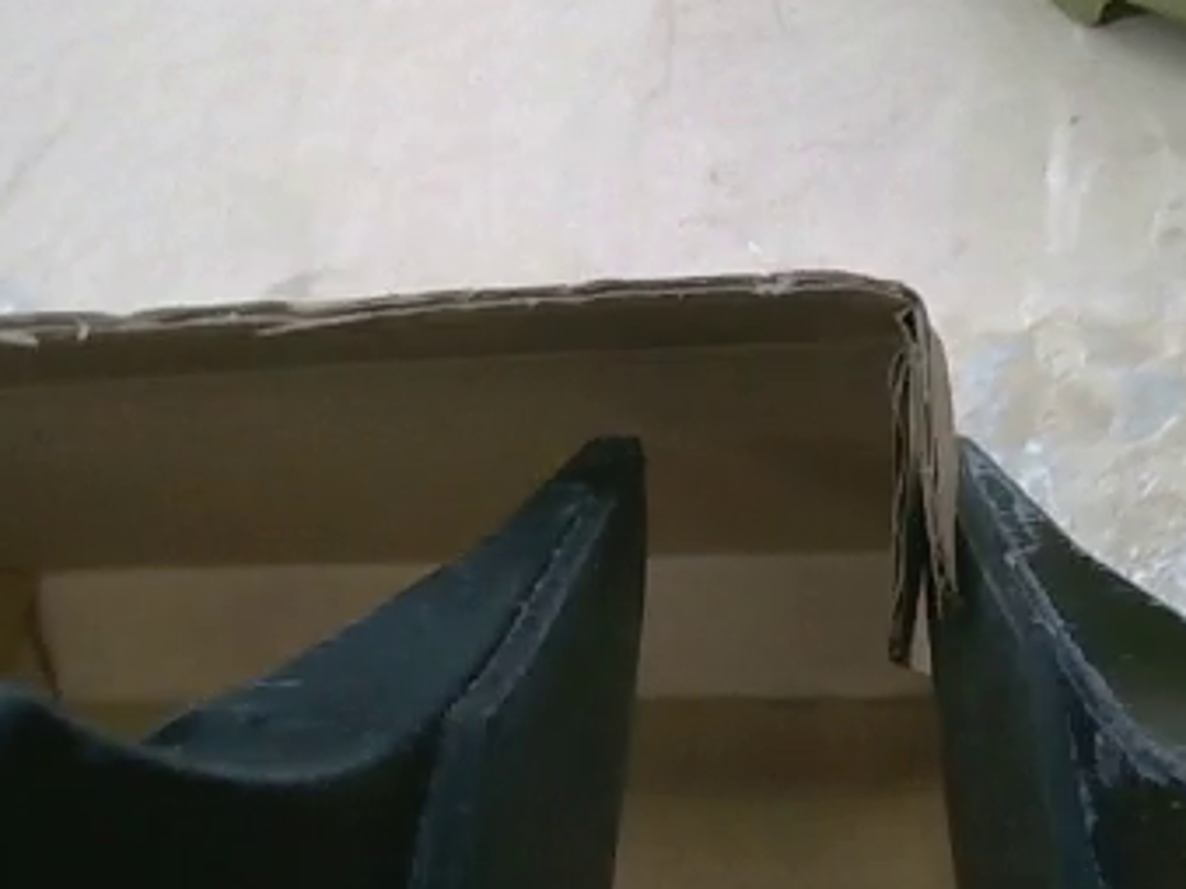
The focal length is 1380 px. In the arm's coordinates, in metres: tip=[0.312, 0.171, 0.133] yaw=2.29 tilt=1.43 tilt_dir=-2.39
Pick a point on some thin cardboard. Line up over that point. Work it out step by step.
Thin cardboard: at (120, 512)
Spot straight below the gripper: (924, 740)
Error right in the image: about -0.115 m
Error up in the image: about 0.022 m
Image right, in the arm's axes = (cos(yaw), sin(yaw)) = (cos(2.29), sin(2.29)) = (-0.659, 0.752)
Image up, in the arm's axes = (-sin(yaw), cos(yaw)) = (-0.752, -0.659)
Move = error right * image right + error up * image up = -0.115 * (-0.659, 0.752) + 0.022 * (-0.752, -0.659) = (0.059, -0.101) m
New position = tip + move = (0.312, 0.171) + (0.059, -0.101) = (0.371, 0.070) m
Length of the move = sqrt(0.059^2 + (-0.101)^2) = 0.117 m
Lined up before the move (within 0.02 m)? 0.117 >= 0.02, so no
